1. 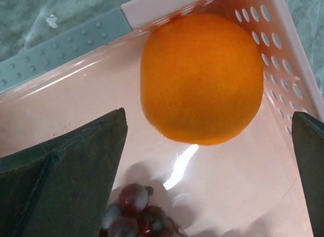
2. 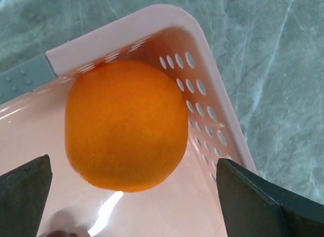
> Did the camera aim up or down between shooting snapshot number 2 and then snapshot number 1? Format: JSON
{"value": "down"}
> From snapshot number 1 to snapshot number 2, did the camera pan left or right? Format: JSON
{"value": "right"}
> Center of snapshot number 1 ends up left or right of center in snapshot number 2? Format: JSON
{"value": "left"}
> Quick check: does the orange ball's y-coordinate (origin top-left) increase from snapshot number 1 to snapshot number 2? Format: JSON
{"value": "yes"}
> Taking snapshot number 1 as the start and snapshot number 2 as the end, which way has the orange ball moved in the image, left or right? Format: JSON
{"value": "left"}
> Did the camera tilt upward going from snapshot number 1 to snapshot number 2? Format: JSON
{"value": "yes"}
